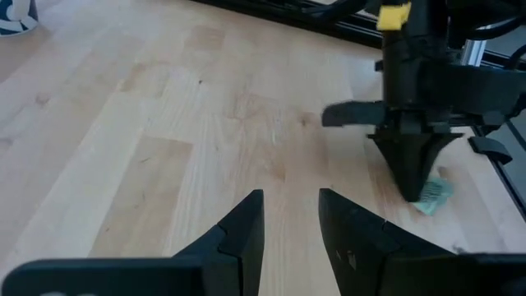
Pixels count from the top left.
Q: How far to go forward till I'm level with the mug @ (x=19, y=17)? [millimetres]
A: 221 mm.
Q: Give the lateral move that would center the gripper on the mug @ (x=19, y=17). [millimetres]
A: 277 mm left.
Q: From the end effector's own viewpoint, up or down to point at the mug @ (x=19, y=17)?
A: Up.
